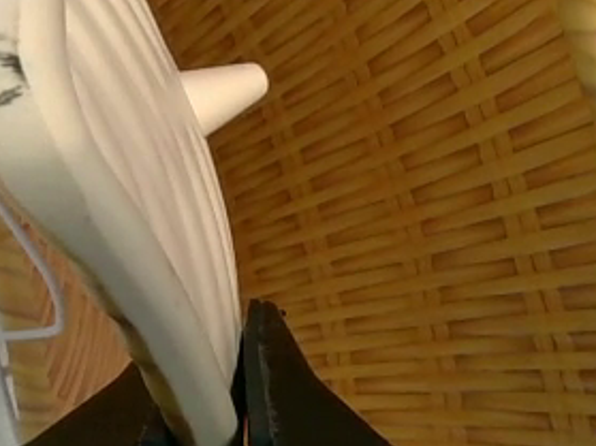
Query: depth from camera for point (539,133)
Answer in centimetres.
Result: 12.8 cm
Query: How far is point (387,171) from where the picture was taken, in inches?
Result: 6.6 in
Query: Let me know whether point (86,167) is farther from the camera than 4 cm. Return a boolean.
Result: True
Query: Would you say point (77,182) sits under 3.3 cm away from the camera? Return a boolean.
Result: False
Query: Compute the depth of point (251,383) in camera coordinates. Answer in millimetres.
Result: 107 mm
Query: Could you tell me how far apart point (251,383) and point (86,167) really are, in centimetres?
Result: 4.3 cm
